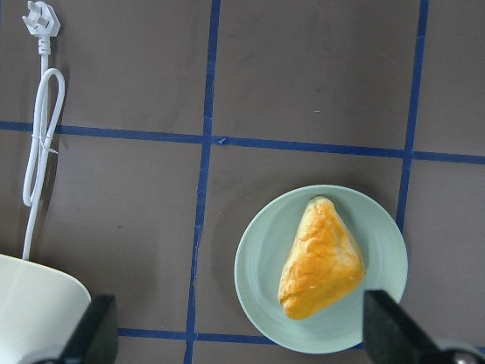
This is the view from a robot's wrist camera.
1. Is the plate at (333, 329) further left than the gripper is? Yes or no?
No
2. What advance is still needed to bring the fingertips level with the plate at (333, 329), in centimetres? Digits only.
30.8
